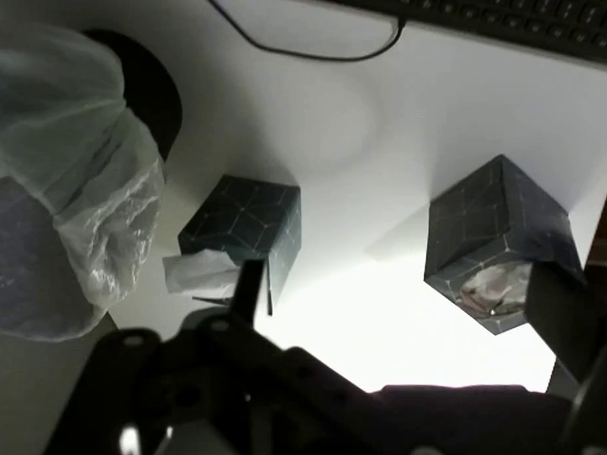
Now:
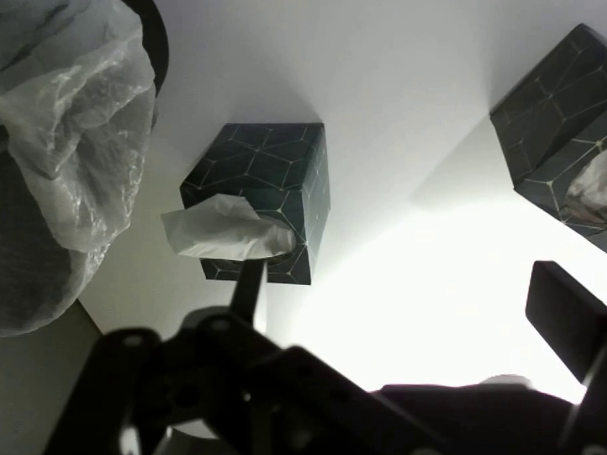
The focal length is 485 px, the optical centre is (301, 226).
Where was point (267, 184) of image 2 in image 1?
[243, 244]
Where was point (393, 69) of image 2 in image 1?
[358, 159]
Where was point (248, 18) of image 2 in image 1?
[247, 105]
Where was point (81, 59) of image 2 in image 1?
[115, 193]
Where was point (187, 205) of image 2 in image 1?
[183, 252]
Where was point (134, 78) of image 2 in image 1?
[149, 193]
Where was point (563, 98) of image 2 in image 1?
[469, 218]
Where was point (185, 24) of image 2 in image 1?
[198, 100]
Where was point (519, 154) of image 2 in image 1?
[434, 252]
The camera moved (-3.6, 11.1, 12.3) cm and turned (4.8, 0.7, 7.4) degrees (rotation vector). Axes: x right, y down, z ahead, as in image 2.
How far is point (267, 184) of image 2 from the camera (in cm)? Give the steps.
In image 1: (243, 244)
Lens distortion: small
Without the rotation = (243, 244) rotated by (-4.8, -0.7, -7.4) degrees = (242, 293)
Parallax in y = 293 − 184 = 109 px
Pixels from centre = 293 − 226 = 67 px
Depth = (focal length × move down − pixels from centre × move ahead) / parallax = (485 × 11.1 − 67 × 12.3) / 109 = (5383.5 − 824.1) / 109 = 4559.4 / 109 = 41.8 cm
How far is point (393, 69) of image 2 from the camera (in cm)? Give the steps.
In image 1: (358, 159)
Lens distortion: small
Without the rotation = (358, 159) rotated by (-4.8, -0.7, -7.4) degrees = (345, 194)
Parallax in y = 194 − 69 = 125 px
Pixels from centre = 194 − 226 = -32 px
Depth = (focal length × move down − pixels from centre × move ahead) / parallax = (485 × 11.1 − (-32) × 12.3) / 125 = (5383.5 − (-393.6)) / 125 = 5777.1 / 125 = 46.2 cm
